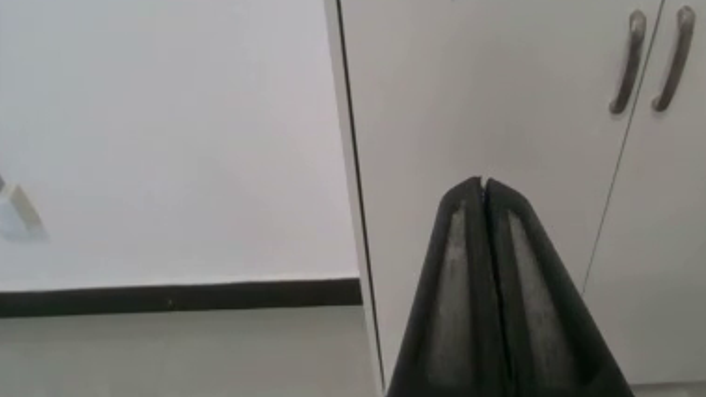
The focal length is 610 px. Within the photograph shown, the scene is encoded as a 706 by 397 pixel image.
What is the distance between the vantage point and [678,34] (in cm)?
51.6

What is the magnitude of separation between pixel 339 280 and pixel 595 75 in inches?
30.50

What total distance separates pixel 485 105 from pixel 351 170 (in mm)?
146

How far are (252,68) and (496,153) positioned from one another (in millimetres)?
442

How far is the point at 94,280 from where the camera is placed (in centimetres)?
125.4

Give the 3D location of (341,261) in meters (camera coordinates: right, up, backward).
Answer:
(-0.019, -0.122, -1.193)

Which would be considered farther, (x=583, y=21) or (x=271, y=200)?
(x=271, y=200)

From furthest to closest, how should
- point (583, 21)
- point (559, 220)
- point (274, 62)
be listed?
point (274, 62)
point (559, 220)
point (583, 21)

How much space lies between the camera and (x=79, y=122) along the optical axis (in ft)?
3.290

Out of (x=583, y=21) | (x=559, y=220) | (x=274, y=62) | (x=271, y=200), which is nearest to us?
(x=583, y=21)

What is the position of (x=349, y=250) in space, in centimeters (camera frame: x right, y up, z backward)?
(-0.5, -9.9, -117.4)

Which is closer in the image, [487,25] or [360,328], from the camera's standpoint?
[487,25]

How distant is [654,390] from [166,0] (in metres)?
1.019

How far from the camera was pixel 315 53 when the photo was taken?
894 mm

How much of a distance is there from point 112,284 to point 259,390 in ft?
1.188

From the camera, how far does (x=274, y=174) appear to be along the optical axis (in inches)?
41.55

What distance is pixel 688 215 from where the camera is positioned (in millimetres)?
671

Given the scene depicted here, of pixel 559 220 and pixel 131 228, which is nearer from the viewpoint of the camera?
pixel 559 220

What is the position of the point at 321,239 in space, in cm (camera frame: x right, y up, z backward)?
(-5.6, -7.7, -115.8)

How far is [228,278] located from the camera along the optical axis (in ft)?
4.066

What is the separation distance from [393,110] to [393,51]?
0.063 meters

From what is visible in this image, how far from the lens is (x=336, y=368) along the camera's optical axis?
1.181 metres

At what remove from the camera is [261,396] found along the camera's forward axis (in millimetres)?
1158
